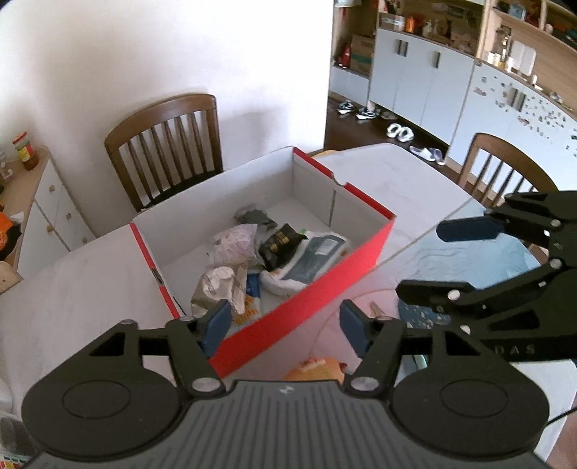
What distance separates the spot at pixel (372, 361) from the black packet @ (281, 245) in millimetres?
Answer:
309
what depth is the white-grey pouch @ (310, 260) at
Report lengths in millimetres.
Answer:
354
Report the point-to-point distance between the white-grey pouch @ (310, 260) and the blue-patterned mat @ (476, 260). Report lengths in millimetres.
Answer:
326
Let me know the depth of the orange packet @ (317, 368). Report lengths in millimetres.
Answer:
263
From where the camera stands, is the pale pink packet @ (236, 245) or the spot at pixel (372, 361) closer?
Answer:
spot at pixel (372, 361)
Who is nearer to the camera, the blue-patterned mat @ (476, 260) or the crumpled silver packet @ (216, 285)?
Answer:
crumpled silver packet
How far does the camera sit from the black packet @ (281, 245) in millimetres?
Answer:
376
